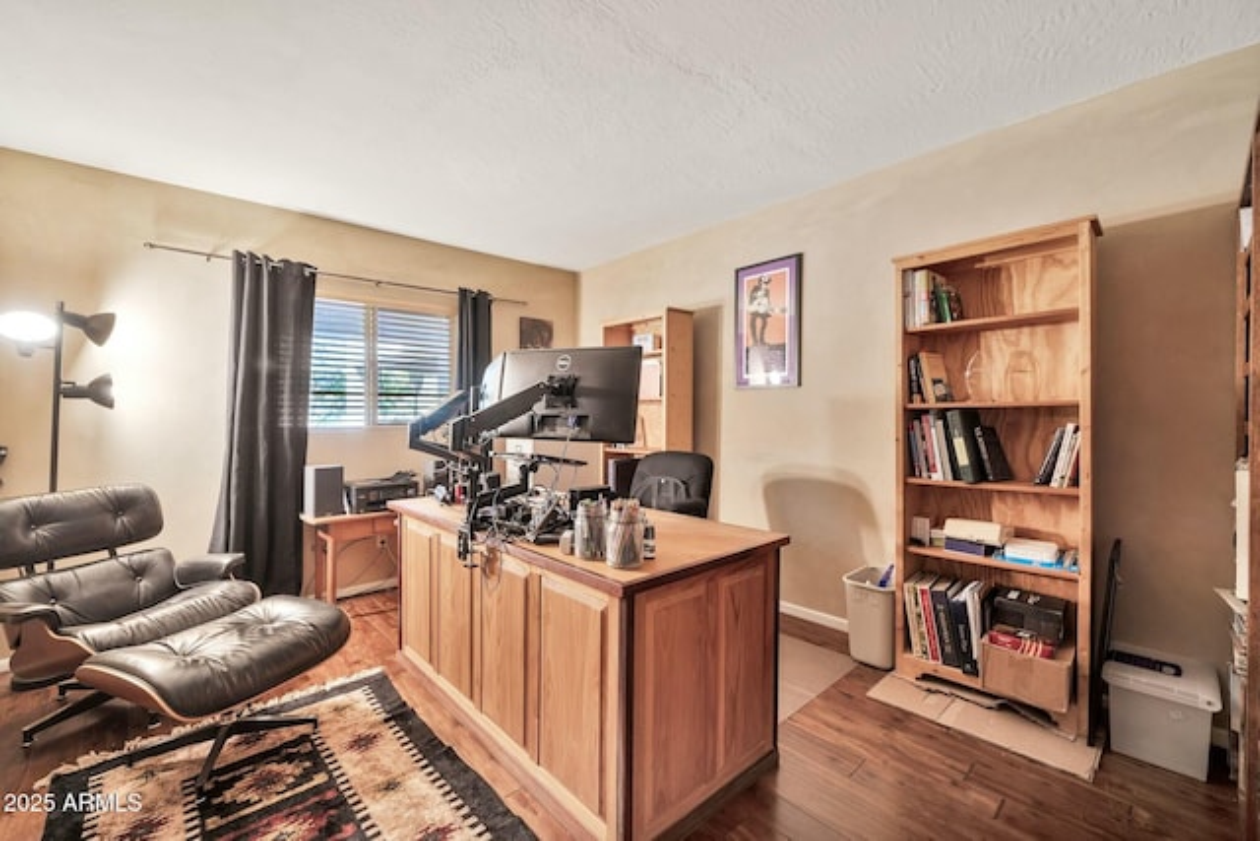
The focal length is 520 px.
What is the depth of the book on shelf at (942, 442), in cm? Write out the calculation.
Endpoints: (934, 411), (945, 481)
Real size: about 31.8 cm
Size in pixels = sqrt((945 - 934)^2 + (481 - 411)^2) = 71 px
Depth = focal length * real size / size in pixels = 520 * 31.8 / 71 = 232.9 cm
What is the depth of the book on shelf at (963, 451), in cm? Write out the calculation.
Endpoints: (961, 409), (969, 483)
Real size: about 32.3 cm
Size in pixels = sqrt((969 - 961)^2 + (483 - 409)^2) = 74 px
Depth = focal length * real size / size in pixels = 520 * 32.3 / 74 = 227.0 cm
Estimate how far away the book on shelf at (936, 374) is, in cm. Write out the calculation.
Endpoints: (928, 351), (938, 402)
Real size: about 24.0 cm
Size in pixels = sqrt((938 - 928)^2 + (402 - 351)^2) = 52 px
Depth = focal length * real size / size in pixels = 520 * 24.0 / 52 = 240.0 cm
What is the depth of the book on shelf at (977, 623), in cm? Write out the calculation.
Endpoints: (976, 580), (974, 675)
Real size: about 39.9 cm
Size in pixels = sqrt((976 - 974)^2 + (675 - 580)^2) = 95 px
Depth = focal length * real size / size in pixels = 520 * 39.9 / 95 = 218.4 cm
